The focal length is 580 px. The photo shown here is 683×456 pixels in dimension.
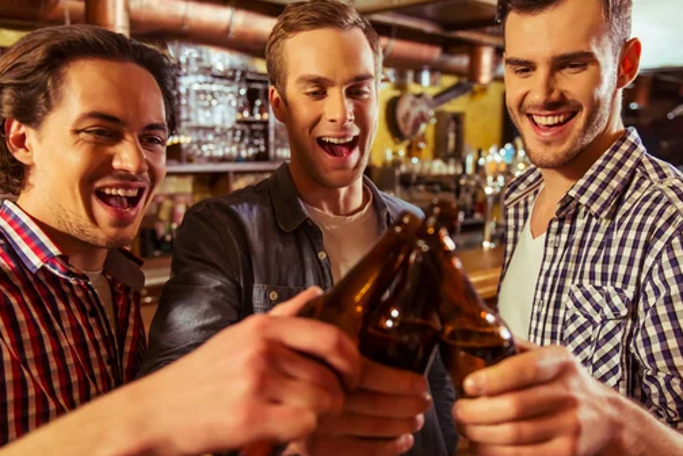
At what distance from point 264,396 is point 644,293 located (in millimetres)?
866

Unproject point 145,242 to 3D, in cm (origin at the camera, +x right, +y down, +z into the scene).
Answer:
(-161, 12, 472)

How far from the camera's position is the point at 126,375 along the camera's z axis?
1156 mm

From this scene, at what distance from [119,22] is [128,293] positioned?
2688 millimetres

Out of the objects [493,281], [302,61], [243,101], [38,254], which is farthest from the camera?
[243,101]

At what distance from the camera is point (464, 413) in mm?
640

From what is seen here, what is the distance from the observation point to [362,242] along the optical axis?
1490 mm

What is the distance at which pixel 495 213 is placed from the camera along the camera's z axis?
23.1 ft

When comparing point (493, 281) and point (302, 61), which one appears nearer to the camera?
point (302, 61)

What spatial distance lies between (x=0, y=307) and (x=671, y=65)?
9.18m

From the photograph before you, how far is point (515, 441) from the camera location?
0.63 meters

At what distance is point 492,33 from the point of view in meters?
6.15

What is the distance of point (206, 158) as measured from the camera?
4756 millimetres

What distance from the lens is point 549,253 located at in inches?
55.0

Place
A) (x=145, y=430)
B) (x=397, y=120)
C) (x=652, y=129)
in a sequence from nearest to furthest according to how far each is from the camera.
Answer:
(x=145, y=430) < (x=397, y=120) < (x=652, y=129)

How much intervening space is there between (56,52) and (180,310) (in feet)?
1.99

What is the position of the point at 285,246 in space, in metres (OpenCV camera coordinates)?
(-0.13, 0.04, 1.34)

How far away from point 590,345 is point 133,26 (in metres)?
3.61

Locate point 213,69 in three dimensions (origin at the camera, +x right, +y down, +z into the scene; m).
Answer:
(-1.03, -1.26, 4.63)

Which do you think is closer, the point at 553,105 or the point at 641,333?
the point at 641,333

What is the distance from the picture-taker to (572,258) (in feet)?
4.32

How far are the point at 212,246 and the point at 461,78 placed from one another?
6819 mm

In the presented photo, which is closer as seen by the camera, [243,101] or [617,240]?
[617,240]
